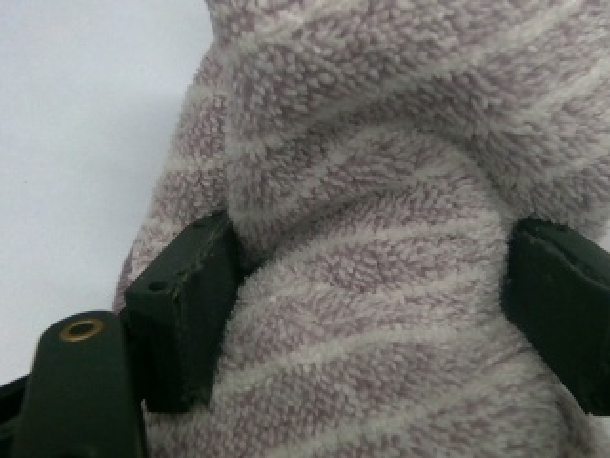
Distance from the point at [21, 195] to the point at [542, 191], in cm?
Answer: 13.4 cm.
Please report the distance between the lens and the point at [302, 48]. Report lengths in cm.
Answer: 7.3 cm.
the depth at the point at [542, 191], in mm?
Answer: 82 mm.
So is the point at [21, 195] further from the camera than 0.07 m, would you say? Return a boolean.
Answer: True
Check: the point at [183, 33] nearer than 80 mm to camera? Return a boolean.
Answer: False
